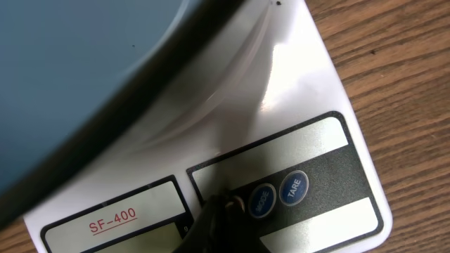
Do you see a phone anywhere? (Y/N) N.
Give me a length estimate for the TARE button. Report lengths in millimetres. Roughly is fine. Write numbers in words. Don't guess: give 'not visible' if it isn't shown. Fifteen millimetres.
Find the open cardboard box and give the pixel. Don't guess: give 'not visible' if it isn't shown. not visible
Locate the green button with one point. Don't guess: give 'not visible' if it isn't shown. not visible
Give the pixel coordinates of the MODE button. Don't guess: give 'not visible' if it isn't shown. [261, 200]
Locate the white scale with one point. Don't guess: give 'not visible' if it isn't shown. [302, 92]
